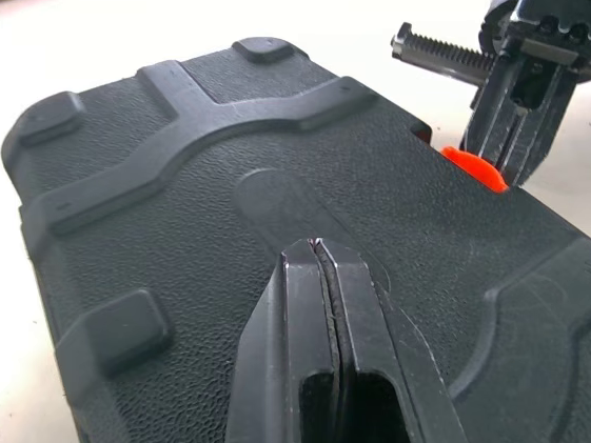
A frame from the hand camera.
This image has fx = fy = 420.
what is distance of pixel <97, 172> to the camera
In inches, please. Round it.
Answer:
It's 6 in away.
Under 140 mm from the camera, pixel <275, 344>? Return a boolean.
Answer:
True
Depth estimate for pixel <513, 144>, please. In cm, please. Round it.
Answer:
Estimated at 15 cm.
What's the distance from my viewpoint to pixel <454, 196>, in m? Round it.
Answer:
0.14 m or so.
